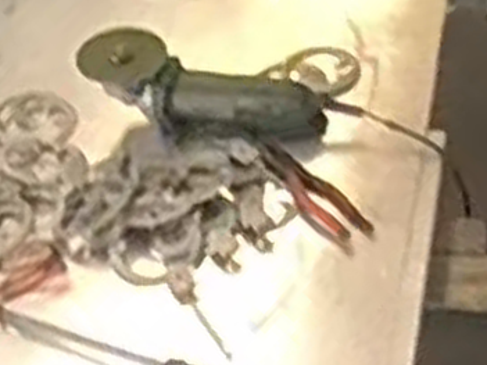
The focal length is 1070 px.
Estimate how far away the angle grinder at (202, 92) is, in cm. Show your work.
Endpoints: (75, 56), (320, 139)
True size ≈ 30.1 cm
Apparent size = √((320 - 75)² + (139 - 56)²) = 259 px
Distance from the camera = focal length · true size / apparent size = 1070 · 30.1 / 259 = 124.4 cm
